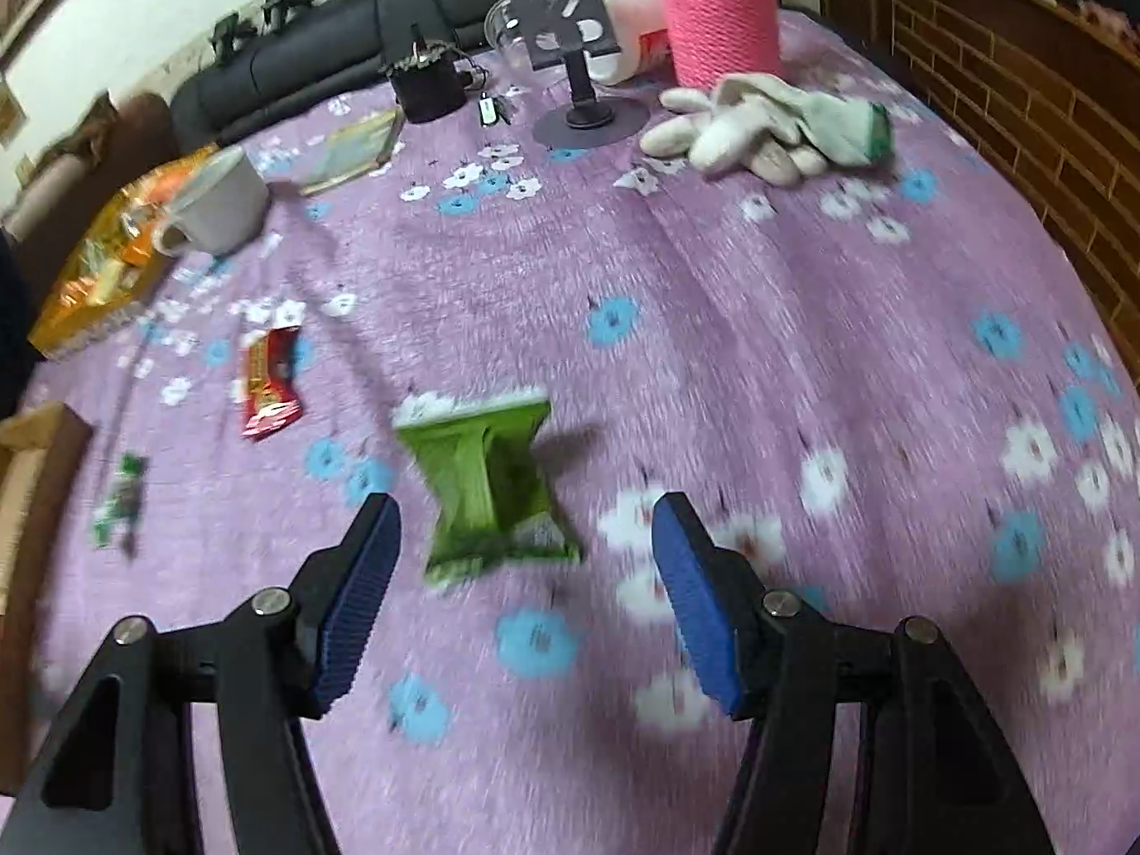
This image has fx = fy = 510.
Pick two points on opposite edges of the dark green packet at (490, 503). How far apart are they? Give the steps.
True span ≈ 5.4 cm
Opposite edges: (469, 400), (503, 563)
Apparent span = sqrt((503 - 469)^2 + (563 - 400)^2) = 167 px
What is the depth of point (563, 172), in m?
0.285
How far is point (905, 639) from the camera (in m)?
0.059
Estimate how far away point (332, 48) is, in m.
1.102
